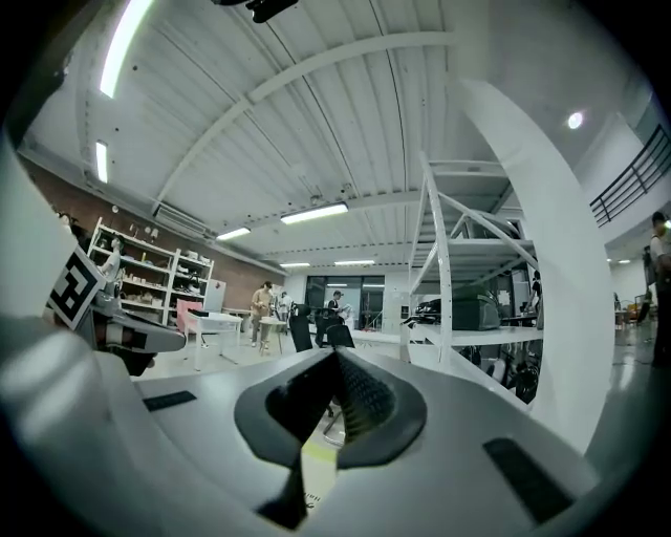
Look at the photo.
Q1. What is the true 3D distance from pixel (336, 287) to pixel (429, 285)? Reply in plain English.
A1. 3.65 m or so.

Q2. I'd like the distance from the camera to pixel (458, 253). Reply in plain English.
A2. Depth: 0.70 m.

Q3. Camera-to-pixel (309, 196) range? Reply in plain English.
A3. Around 2.51 m.

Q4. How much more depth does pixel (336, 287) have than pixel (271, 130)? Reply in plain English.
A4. I'd say 3.65 m.

